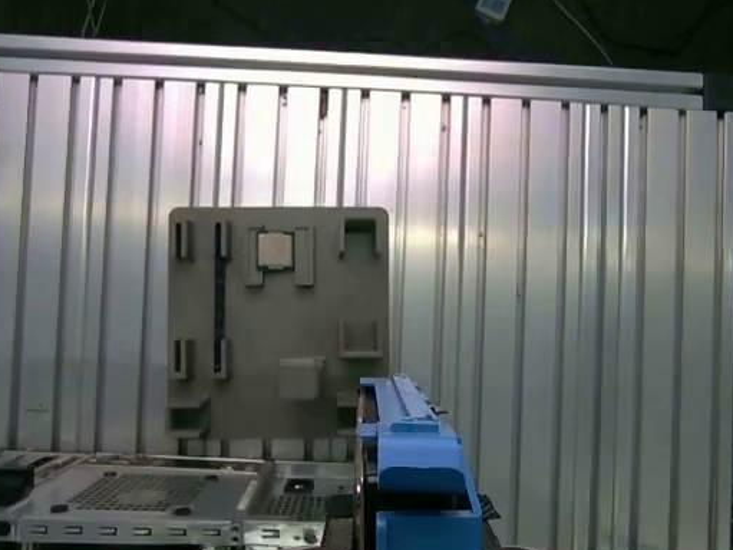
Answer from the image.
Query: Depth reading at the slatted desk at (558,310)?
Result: 55.3cm.
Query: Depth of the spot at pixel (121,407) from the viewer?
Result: 53.0cm.
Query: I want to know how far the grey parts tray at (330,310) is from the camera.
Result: 53.6cm.
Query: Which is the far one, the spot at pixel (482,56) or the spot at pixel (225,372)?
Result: The spot at pixel (482,56).
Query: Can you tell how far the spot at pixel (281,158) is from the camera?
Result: 55.7cm.
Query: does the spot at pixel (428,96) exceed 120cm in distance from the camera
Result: No.
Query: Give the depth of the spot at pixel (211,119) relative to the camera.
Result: 55.8cm.
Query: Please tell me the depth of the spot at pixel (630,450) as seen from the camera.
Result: 54.3cm.
